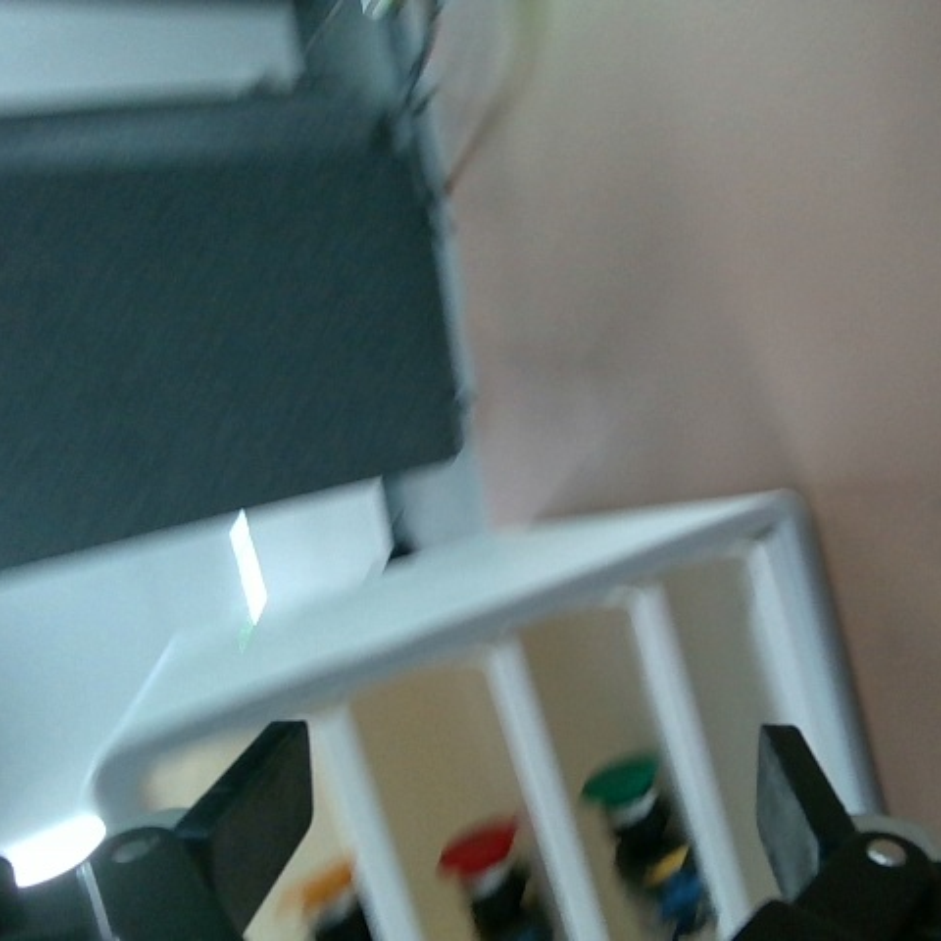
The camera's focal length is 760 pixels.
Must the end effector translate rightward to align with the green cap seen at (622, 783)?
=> yep
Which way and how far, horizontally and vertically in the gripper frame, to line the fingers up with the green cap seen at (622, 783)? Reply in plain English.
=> To line the gripper up with the green cap seen at (622, 783) in its own frame, it should move 2.8 cm to the right and 9.5 cm down.
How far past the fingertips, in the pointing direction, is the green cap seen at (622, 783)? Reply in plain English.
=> The forward offset of the green cap seen at (622, 783) from the gripper's fingertips along the gripper's pointing direction is 17.9 cm.
